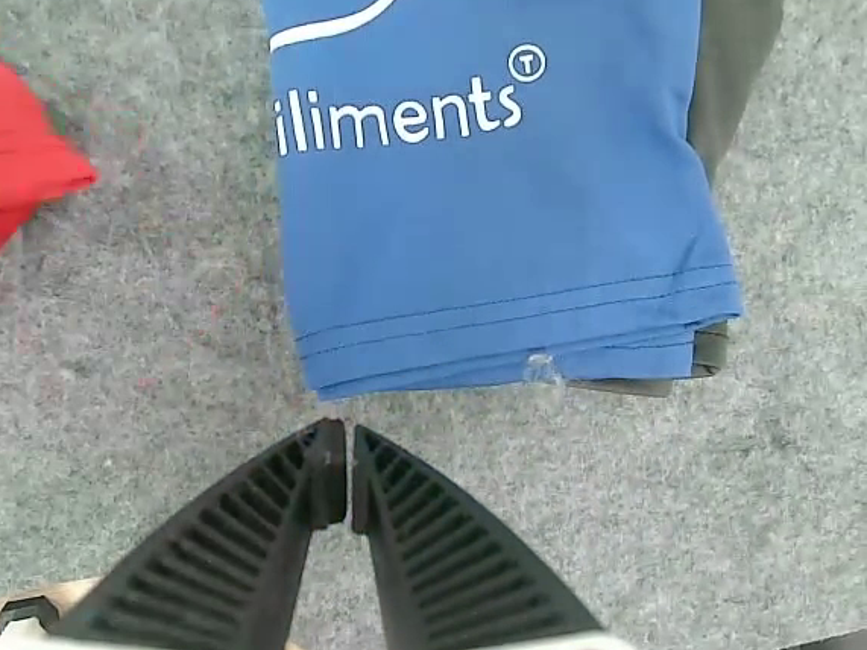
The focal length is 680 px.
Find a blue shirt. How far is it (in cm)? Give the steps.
Position in the image: (480, 164)
Endpoints: (281, 183), (698, 157)
Apparent size = √((698 - 281)² + (183 - 157)²) = 418 px
Physical size ≈ 14.0 cm
Depth = focal length · physical size / apparent size = 680 · 14.0 / 418 = 22.8 cm
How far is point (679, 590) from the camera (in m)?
0.306
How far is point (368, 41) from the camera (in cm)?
22.2
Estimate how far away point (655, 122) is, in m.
0.231
